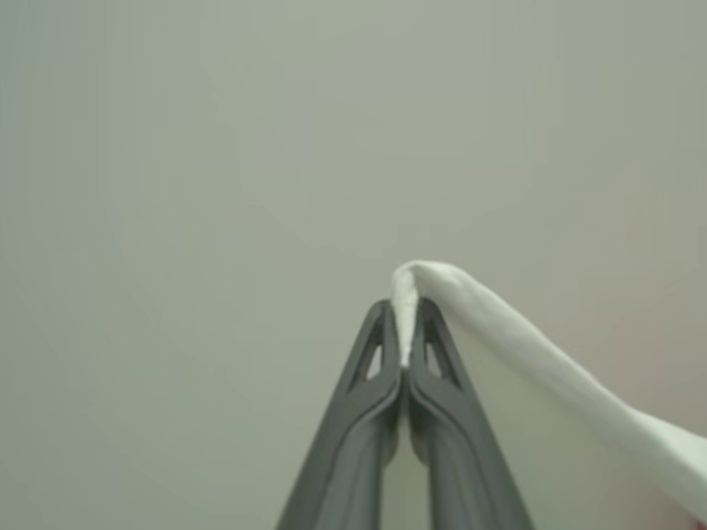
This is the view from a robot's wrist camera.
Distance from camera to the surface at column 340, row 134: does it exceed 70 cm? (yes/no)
no
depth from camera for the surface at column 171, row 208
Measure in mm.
305 mm
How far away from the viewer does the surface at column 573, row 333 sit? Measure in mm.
302 mm
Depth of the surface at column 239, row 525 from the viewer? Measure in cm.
30.0 cm
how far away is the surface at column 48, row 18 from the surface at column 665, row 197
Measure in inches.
15.6 in
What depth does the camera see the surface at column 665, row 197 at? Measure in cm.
30.5 cm
